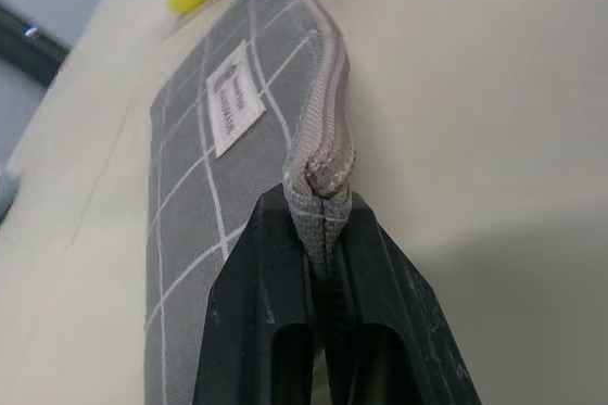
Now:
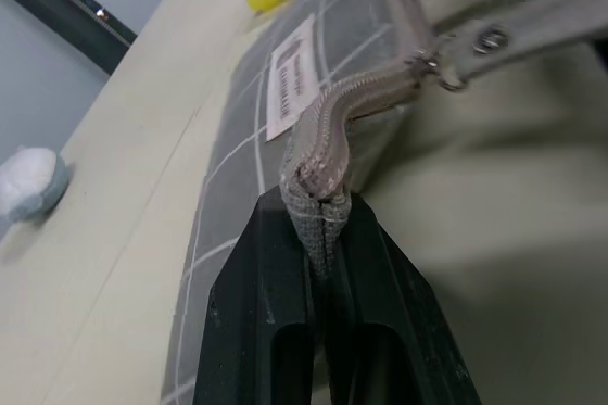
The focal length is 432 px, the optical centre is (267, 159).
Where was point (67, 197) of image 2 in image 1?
[16, 205]
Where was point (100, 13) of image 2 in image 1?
[33, 30]
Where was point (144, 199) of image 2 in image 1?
[90, 190]
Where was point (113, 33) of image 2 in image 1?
[45, 49]
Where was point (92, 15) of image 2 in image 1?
[21, 35]
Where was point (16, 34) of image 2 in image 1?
out of view
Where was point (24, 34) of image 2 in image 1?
out of view
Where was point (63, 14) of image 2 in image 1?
out of view
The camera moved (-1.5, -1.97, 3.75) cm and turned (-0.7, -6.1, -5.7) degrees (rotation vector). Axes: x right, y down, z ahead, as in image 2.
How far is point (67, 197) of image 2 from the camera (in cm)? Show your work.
In image 1: (16, 205)
Lens distortion: small
Corrected for the turn = (16, 205) rotated by (0.7, 6.1, 5.7) degrees = (71, 176)
Parallax in y = 176 - 197 = -21 px
Pixels from centre = 176 - 159 = 17 px
Depth = (focal length * move down - pixels from centre * move ahead) / parallax = (432 * (-1.97) - 17 * 3.75) / (-21) = (-851.04 - 63.75) / (-21) = -914.79 / (-21) = 43.6 cm
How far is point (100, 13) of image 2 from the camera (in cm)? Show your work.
In image 1: (33, 30)
Lens distortion: small
Corrected for the turn = (33, 30) rotated by (0.7, 6.1, 5.7) degrees = (102, 11)
Parallax in x = 102 - 100 = 2 px, too small to triangulate
Estimated depth ≈ 87.0 cm
